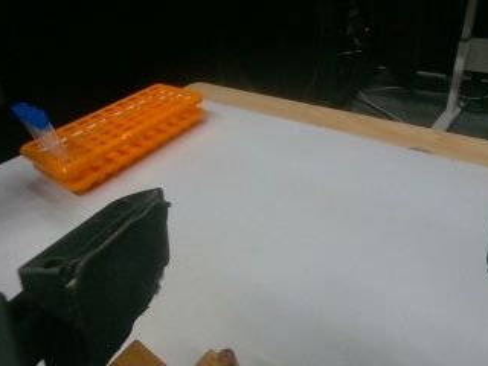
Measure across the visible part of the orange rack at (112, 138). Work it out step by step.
Real span ≈ 24.0 cm
Edges: (43, 173), (201, 100)
Apparent span = √((201 − 43)² + (173 − 100)²) = 174 px
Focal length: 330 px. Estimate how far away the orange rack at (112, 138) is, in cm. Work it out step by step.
Depth = focal length × real span / apparent span = 330 × 24.0 / 174 = 45.5 cm
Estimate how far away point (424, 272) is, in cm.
29.4
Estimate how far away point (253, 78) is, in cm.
172.1
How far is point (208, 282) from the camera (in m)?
0.31
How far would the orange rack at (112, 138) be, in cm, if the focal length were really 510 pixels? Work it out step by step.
Depth = focal length × real span / apparent span = 510 × 24.0 / 174 = 70.3 cm
